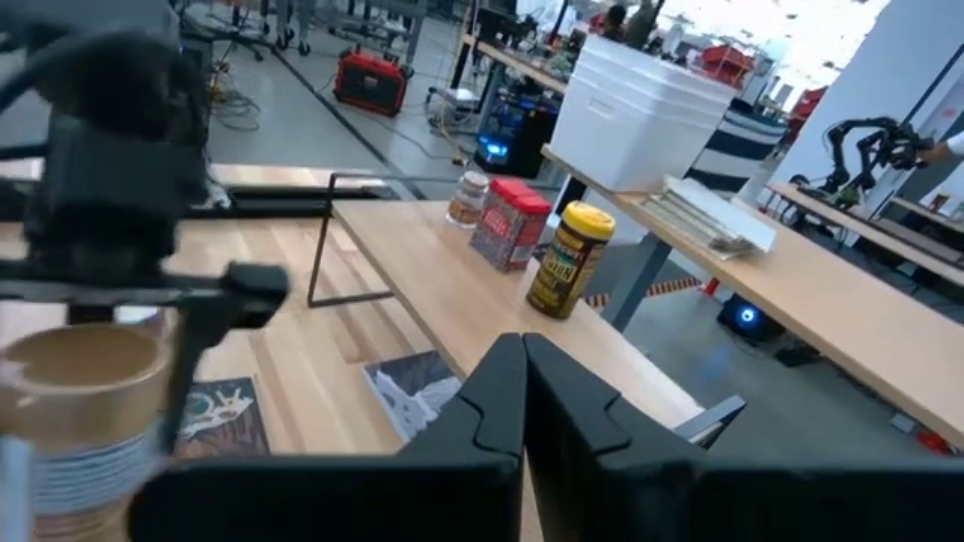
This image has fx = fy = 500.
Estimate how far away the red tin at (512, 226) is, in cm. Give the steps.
Real span ~ 6.7 cm
Edges: (481, 216), (540, 235)
Apparent span = sqrt((540 - 481)**2 + (235 - 216)**2) = 62 px
Distance = focal length * real span / apparent span = 500 * 6.7 / 62 = 54.0 cm
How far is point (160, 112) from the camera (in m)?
0.247
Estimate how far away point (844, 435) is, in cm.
202.1
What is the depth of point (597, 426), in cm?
6.6
